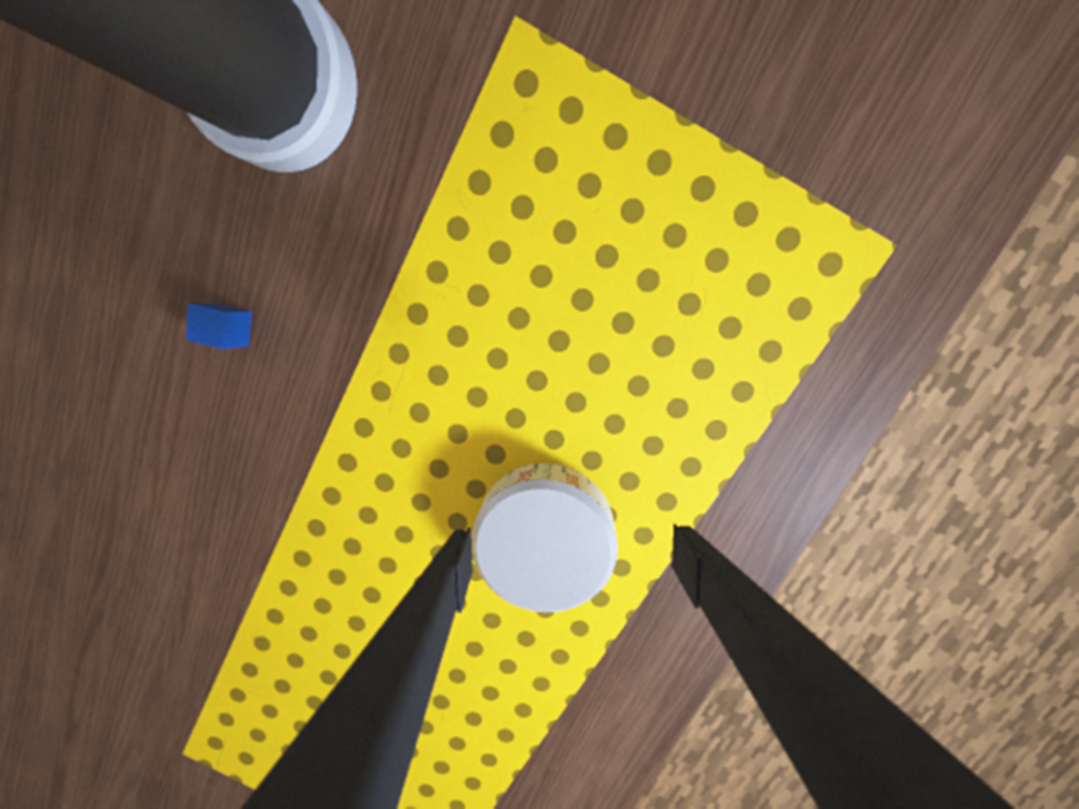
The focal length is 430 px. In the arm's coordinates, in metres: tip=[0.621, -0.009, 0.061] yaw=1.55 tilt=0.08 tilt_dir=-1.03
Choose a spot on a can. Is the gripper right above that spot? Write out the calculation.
Can: at (545, 538)
Where the gripper would land: (571, 445)
Gap right in the picture ≈ -0.015 m
Gap up in the picture ≈ -0.044 m
Picture right, in the arm's axes = (cos(yaw), sin(yaw)) = (cos(1.55), sin(1.55)) = (0.021, 1.000)
Picture up, in the arm's axes = (-sin(yaw), cos(yaw)) = (-1.000, 0.021)
Move = gap right × picture right + gap up × picture up = -0.015 × (0.021, 1.000) + (-0.044) × (-1.000, 0.021) = (0.044, -0.016) m
Goal = tip + move = (0.621, -0.009) + (0.044, -0.016) = (0.665, -0.025) m
Length of the move = √(0.044² + (-0.016)²) = 0.047 m
Lined up (within 0.02 m)? 0.047 ≥ 0.02, so no
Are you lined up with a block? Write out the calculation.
Block: at (218, 326)
Where the gripper would land: (571, 445)
Gap right in the picture ≈ -0.201 m
Gap up in the picture ≈ 0.077 m
Picture right, in the arm's axes = (cos(yaw), sin(yaw)) = (cos(1.55), sin(1.55)) = (0.021, 1.000)
Picture up, in the arm's axes = (-sin(yaw), cos(yaw)) = (-1.000, 0.021)
Move = gap right × picture right + gap up × picture up = -0.201 × (0.021, 1.000) + 0.077 × (-1.000, 0.021) = (-0.081, -0.199) m
Goal = tip + move = (0.621, -0.009) + (-0.081, -0.199) = (0.540, -0.208) m
Length of the move = √((-0.081)² + (-0.199)²) = 0.215 m
Lined up (within 0.02 m)? 0.215 ≥ 0.02, so no
